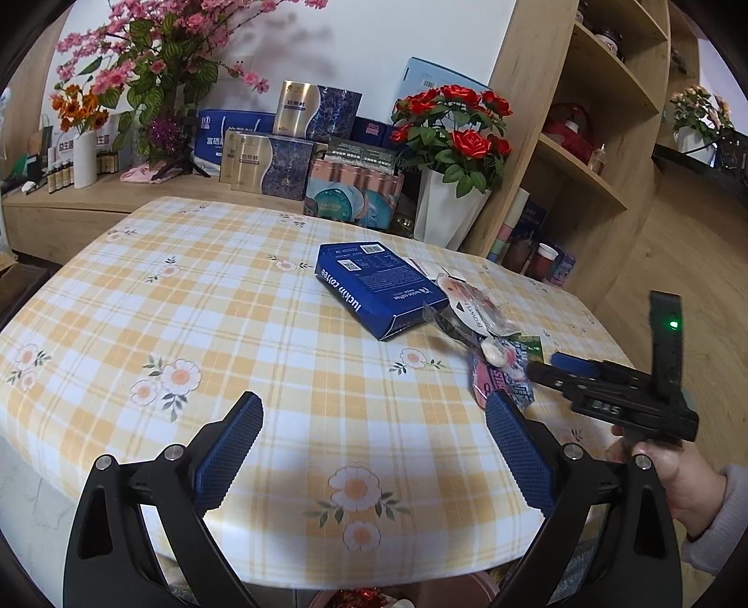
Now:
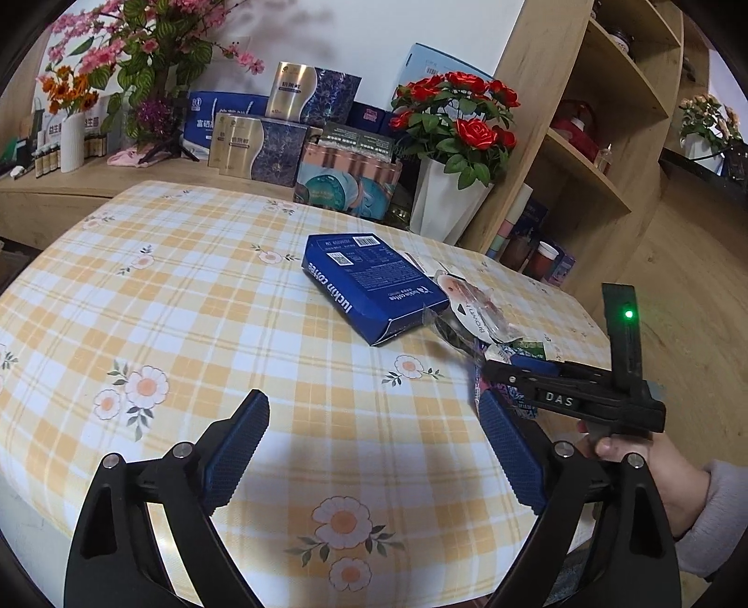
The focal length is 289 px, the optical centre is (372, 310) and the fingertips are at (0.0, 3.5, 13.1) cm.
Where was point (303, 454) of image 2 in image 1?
[320, 431]
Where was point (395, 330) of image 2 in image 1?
[400, 326]
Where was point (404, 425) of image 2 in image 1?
[409, 407]
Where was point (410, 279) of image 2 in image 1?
[412, 282]
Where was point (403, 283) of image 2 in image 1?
[406, 284]
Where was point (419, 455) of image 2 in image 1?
[423, 433]
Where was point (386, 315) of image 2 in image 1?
[391, 312]
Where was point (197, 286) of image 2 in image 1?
[221, 292]
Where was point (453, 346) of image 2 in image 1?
[453, 339]
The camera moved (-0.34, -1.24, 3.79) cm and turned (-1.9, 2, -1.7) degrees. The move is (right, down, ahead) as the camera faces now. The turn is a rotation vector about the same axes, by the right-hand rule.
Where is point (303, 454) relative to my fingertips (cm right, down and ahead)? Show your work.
Same point in image 1: (320, 431)
Lens distortion: too large to triangulate
Depth ≈ 18.0 cm
Right of the camera ≈ -4.8 cm
Down from the camera ≈ 10.1 cm
From the fingertips = (right, down, depth) − fingertips = (-4.8, 10.1, 18.0) − (0.0, 3.5, 13.1) = (-4.8, 6.6, 4.9) cm
Is that point where the fingertips would close? no
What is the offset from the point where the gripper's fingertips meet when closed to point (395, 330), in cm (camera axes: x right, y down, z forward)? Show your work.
Same point in image 1: (400, 326)
Lens distortion: small
With the camera's turn undone = (400, 326) rotated by (1.9, -2, 1.7) degrees = (389, 317)
Parallax in y = 317 − 330 = -13 px
Pixels from centre = 317 − 310 = 7 px
Depth = (focal length × move down − pixels from centre × move ahead) / parallax = (289 × (-1.24) − 7 × 3.79) / (-13) = (-358.36 − 26.53) / (-13) = -384.89 / (-13) = 29.6 cm
Right of the camera = (x − centre x) × depth / focal length = (395 − 372) × 29.6 / 289 = 2.4 cm
Down from the camera = (y − centre y) × depth / focal length = (330 − 310) × 29.6 / 289 = 2.0 cm
From the fingertips = (right, down, depth) − fingertips = (2.4, 2.0, 29.6) − (0.0, 3.5, 13.1) = (2.4, -1.5, 16.5) cm
Is that point where the fingertips would close? no
